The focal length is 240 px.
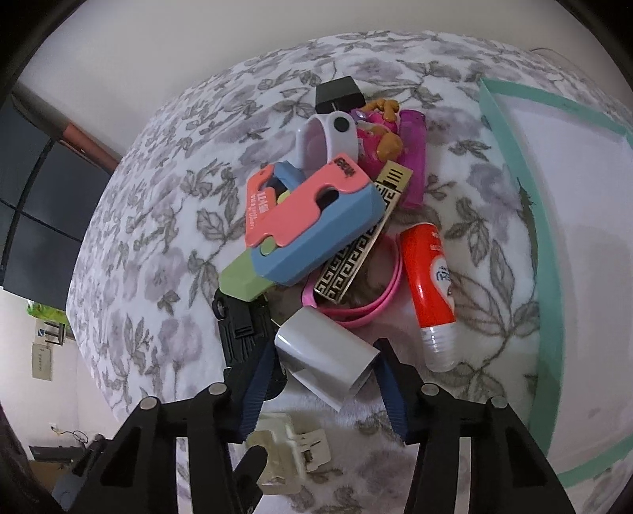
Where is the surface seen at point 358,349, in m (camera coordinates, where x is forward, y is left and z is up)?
(0.101, -0.016, -0.030)

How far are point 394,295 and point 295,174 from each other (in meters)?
0.10

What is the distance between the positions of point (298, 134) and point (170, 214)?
0.619 feet

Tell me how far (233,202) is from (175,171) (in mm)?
161

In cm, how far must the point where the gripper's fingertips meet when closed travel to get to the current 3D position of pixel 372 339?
2.8

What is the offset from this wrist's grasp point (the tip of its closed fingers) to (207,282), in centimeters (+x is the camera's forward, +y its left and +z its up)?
(5.7, 9.5, 3.3)

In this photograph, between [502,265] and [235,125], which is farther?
[235,125]

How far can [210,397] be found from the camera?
6.9cm

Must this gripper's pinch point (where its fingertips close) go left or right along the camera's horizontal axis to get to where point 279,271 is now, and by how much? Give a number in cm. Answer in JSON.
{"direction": "left", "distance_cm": 2.1}

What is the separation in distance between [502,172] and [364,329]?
0.15 metres

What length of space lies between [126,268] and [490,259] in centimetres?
39.1

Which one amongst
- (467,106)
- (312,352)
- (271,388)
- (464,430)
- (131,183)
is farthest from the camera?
(131,183)

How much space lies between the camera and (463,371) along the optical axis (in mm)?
109

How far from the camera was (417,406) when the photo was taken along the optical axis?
0.226 ft

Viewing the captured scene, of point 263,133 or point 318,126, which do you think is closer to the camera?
point 318,126

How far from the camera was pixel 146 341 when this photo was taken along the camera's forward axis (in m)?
0.20

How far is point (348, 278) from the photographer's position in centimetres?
11.7

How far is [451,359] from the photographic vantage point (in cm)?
10.5

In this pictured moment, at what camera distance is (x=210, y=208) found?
0.21 meters

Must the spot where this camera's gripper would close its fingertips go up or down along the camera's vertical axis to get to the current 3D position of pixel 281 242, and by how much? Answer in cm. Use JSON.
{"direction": "up", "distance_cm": 5.3}

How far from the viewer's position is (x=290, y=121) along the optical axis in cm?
21.3

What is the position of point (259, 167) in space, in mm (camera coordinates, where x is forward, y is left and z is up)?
(205, 57, 104)

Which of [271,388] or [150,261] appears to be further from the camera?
[150,261]

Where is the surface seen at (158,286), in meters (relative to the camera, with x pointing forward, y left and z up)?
(0.212, 0.168, -0.007)

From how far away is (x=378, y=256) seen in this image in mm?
143

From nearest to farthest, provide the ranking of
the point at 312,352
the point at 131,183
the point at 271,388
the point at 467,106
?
the point at 312,352, the point at 271,388, the point at 467,106, the point at 131,183

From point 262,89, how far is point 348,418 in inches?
15.43
